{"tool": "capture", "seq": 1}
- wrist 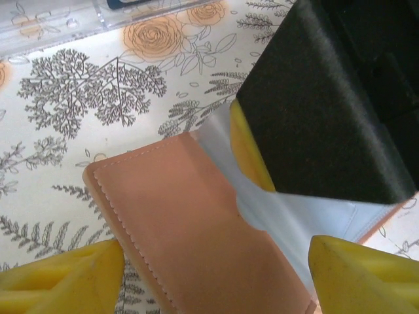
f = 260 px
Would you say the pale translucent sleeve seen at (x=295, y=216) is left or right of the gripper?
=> Right for the pale translucent sleeve seen at (x=295, y=216).
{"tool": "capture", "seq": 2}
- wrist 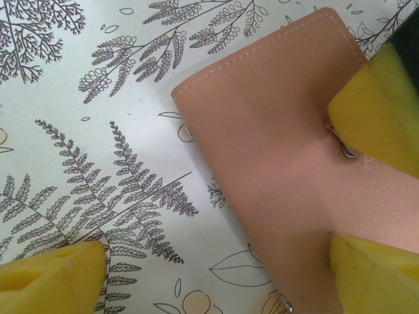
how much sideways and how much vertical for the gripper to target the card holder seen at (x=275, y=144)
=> Shift 21 millimeters right and 35 millimeters up.
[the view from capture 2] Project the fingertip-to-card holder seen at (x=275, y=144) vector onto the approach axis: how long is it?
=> About 17 millimeters.
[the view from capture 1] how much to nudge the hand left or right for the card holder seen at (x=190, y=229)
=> 11 millimeters left or so.
